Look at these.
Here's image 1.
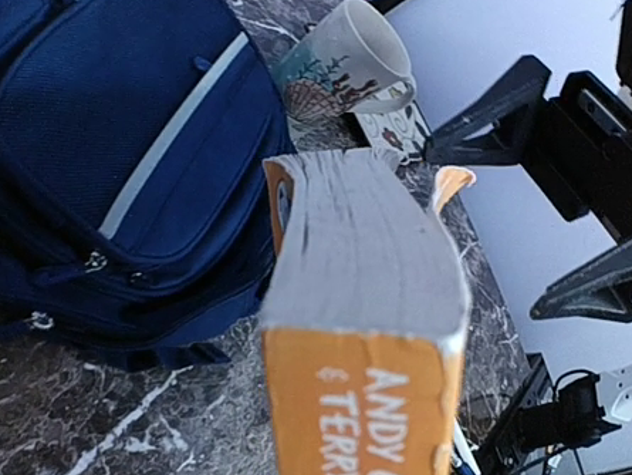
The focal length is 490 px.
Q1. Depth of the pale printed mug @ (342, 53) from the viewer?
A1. Around 399 millimetres.

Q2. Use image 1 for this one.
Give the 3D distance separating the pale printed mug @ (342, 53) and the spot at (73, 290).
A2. Around 288 millimetres.

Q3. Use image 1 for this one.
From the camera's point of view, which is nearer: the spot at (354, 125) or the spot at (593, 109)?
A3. The spot at (593, 109).

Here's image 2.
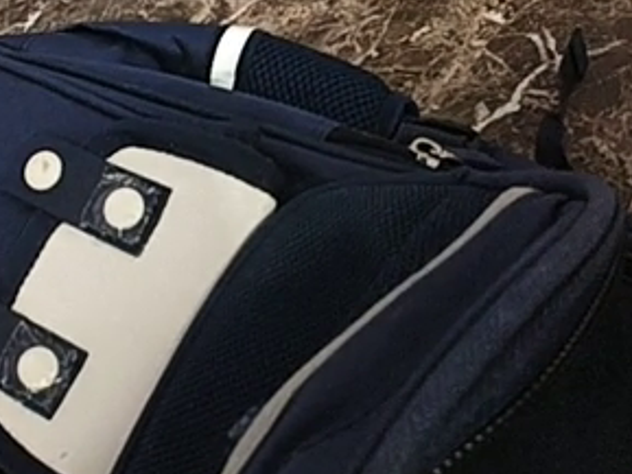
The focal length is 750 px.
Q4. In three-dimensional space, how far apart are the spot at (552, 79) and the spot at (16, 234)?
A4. Around 287 millimetres.

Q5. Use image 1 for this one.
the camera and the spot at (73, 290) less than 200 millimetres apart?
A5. No.

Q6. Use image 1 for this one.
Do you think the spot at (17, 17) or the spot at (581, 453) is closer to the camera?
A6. The spot at (17, 17).

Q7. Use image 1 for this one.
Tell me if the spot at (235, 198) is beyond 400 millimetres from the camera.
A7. No.

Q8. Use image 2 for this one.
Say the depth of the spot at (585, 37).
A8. Around 406 millimetres.

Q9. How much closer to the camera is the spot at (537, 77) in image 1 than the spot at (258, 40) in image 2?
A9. 81 millimetres.

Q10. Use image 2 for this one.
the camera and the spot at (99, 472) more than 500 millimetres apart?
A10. No.

